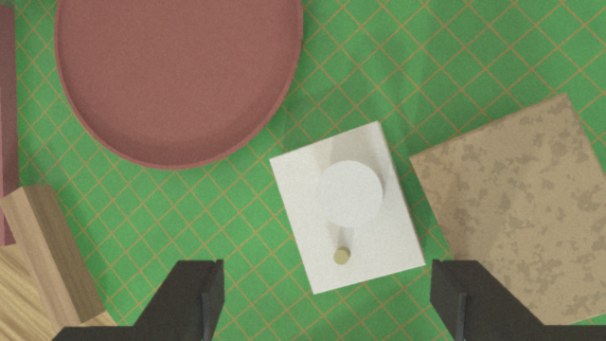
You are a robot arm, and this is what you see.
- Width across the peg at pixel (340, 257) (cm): 0.6
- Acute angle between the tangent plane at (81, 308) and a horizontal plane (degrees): 90
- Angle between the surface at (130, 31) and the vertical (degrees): 90
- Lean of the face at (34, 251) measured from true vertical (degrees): 90
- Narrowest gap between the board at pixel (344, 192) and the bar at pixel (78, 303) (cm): 12.1
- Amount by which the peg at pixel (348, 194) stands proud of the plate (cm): 2.2
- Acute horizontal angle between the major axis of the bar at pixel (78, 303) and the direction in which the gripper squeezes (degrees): 63
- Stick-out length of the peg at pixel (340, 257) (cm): 0.7
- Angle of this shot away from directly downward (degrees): 14
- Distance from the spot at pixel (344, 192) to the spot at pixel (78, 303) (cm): 15.5
